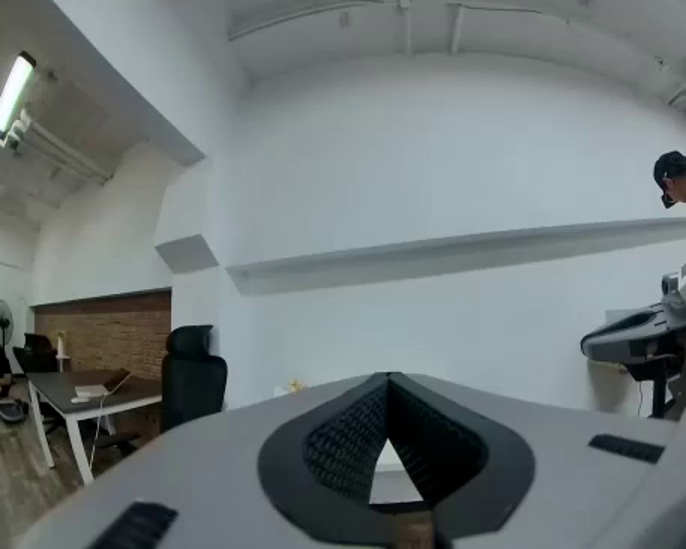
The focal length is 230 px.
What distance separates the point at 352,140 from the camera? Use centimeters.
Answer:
I'd estimate 121.5 centimeters.
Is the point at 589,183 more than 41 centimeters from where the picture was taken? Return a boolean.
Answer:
True
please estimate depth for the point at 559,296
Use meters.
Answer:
0.935 meters or so.
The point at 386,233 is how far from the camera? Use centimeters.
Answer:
Depth: 105.9 centimeters.
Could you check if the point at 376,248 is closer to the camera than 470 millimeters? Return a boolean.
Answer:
False
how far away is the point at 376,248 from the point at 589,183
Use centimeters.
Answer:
Straight line: 139.8 centimeters.
